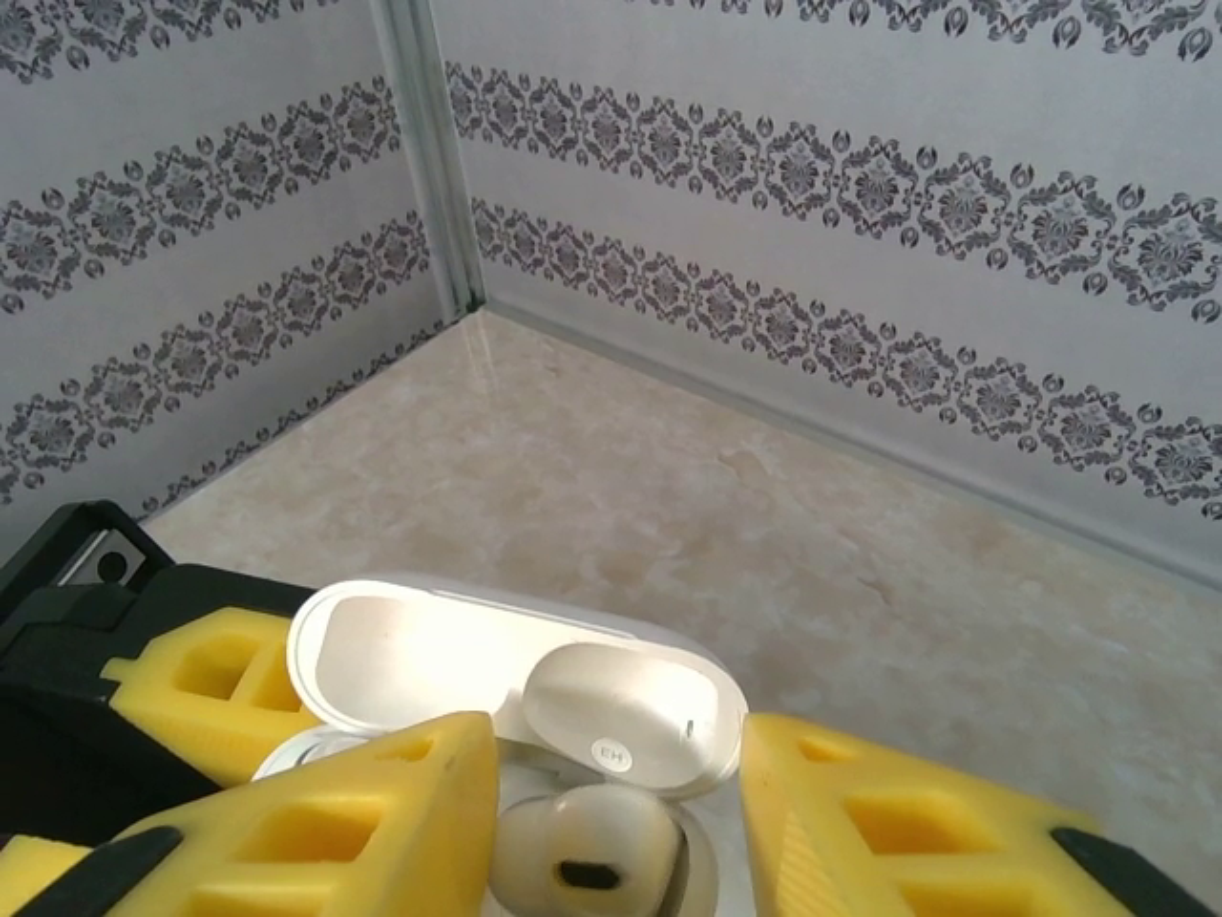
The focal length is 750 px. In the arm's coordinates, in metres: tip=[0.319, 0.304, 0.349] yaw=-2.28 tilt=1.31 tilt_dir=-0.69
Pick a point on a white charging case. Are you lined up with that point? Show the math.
White charging case: pixel (642, 707)
Spot straight below the gripper: (617, 756)
Gap right in the picture: about 0.003 m
Gap up in the picture: about 0.005 m
Picture right, in the arm's axes = (cos(yaw), sin(yaw)) = (cos(-2.28), sin(-2.28)) = (-0.651, -0.759)
Picture up, in the arm's axes = (-sin(yaw), cos(yaw)) = (0.759, -0.651)
Move = gap right * picture right + gap up * picture up = 0.003 * (-0.651, -0.759) + 0.005 * (0.759, -0.651) = (0.002, -0.006) m
Target = tip + move = (0.319, 0.304) + (0.002, -0.006) = (0.321, 0.298) m
Length of the move = sqrt(0.002^2 + (-0.006)^2) = 0.006 m
Lined up (within 0.02 m)? 0.006 < 0.02, so yes
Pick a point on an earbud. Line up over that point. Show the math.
Earbud: pixel (587, 851)
Spot straight below the gripper: (617, 756)
Gap right in the picture: about -0.004 m
Gap up in the picture: about -0.011 m
Picture right, in the arm's axes = (cos(yaw), sin(yaw)) = (cos(-2.28), sin(-2.28)) = (-0.651, -0.759)
Picture up, in the arm's axes = (-sin(yaw), cos(yaw)) = (0.759, -0.651)
Move = gap right * picture right + gap up * picture up = -0.004 * (-0.651, -0.759) + (-0.011) * (0.759, -0.651) = (-0.006, 0.010) m
Target = tip + move = (0.319, 0.304) + (-0.006, 0.010) = (0.313, 0.314) m
Length of the move = sqrt((-0.006)^2 + 0.010^2) = 0.012 m
Lined up before the move (within 0.02 m)? 0.012 < 0.02, so yes
